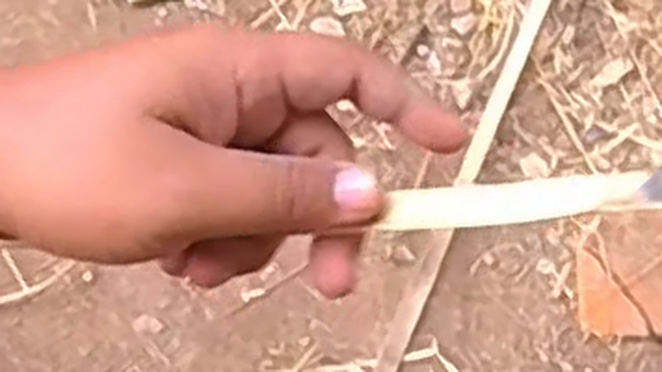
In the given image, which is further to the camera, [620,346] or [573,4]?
[573,4]

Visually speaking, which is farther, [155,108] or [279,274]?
[279,274]

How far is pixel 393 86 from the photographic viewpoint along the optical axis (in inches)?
13.88

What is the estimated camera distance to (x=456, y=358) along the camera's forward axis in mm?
854

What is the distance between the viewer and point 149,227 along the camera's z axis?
0.320 meters

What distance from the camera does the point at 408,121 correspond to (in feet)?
1.186

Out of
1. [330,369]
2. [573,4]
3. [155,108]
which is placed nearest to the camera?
[155,108]

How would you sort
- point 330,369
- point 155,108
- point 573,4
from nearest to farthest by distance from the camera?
point 155,108
point 330,369
point 573,4

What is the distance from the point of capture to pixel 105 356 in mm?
863

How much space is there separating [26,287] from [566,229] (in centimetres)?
43.5

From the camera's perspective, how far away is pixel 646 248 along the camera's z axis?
2.974 ft

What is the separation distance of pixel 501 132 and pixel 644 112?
0.133 meters

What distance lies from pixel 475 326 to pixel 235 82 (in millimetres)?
579

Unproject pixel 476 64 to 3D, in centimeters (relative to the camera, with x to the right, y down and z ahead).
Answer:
(13.5, -11.2, 102.6)

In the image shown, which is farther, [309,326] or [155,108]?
[309,326]

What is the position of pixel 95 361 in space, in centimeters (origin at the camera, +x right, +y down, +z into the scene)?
(-17.7, 13.4, 86.0)

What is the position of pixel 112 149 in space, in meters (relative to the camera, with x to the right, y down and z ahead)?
(-0.060, -0.010, 0.316)

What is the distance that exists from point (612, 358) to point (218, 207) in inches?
23.91

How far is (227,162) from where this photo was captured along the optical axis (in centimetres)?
32.4

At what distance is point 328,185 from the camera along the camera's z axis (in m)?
0.337

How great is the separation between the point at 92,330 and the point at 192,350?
7.9 cm

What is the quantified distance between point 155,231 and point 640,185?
0.456 ft

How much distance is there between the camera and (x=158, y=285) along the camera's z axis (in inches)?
35.53
